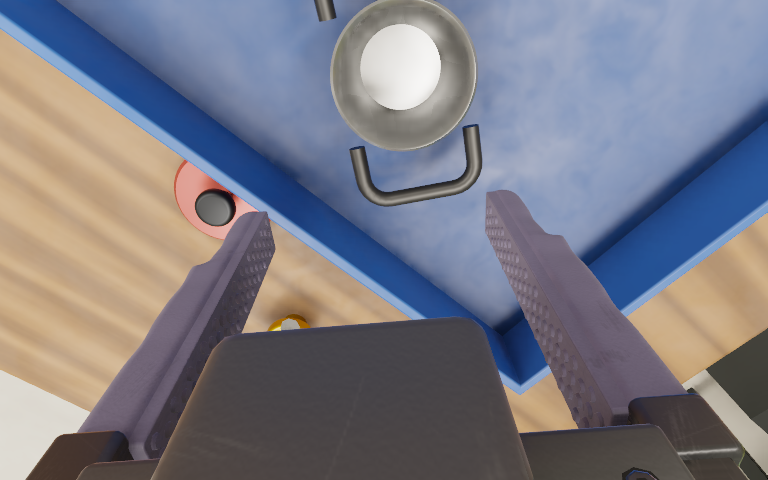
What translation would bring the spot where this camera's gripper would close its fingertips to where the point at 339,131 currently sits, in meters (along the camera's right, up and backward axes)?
(-0.029, 0.068, -0.139)

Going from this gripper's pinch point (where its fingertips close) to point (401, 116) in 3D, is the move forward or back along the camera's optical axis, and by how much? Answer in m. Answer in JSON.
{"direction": "forward", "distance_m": 0.120}

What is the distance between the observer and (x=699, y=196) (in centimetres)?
31.1

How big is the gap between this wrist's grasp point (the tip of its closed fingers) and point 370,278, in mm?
129

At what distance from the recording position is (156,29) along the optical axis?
27.8 cm

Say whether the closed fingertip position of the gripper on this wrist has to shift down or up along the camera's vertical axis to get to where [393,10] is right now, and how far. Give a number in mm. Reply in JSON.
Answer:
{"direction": "up", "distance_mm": 116}

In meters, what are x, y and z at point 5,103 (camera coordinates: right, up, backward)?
(-0.264, 0.095, -0.310)

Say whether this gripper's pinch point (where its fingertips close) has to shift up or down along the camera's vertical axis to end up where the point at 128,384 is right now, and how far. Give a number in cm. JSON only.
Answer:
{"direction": "down", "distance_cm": 3.7}

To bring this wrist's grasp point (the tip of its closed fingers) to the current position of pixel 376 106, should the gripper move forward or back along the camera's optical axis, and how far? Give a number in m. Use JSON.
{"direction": "forward", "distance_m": 0.121}

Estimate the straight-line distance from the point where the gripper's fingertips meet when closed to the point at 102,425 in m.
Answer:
0.108

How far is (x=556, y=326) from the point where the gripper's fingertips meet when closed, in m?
0.084

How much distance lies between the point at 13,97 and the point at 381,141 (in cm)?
26.4

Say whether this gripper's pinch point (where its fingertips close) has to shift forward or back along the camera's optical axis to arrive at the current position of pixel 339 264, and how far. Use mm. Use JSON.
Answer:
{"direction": "forward", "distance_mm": 118}

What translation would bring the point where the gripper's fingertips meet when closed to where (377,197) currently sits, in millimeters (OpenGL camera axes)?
(-2, 20, -111)

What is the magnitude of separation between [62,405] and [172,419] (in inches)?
73.14

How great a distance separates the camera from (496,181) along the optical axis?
0.325 m

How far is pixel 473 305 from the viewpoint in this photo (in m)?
0.375

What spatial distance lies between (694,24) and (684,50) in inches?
0.60

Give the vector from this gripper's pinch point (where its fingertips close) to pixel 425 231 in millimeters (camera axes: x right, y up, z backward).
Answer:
(34, -1, -175)

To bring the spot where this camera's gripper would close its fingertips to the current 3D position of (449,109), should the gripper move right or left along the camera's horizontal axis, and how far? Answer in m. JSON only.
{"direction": "right", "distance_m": 0.041}
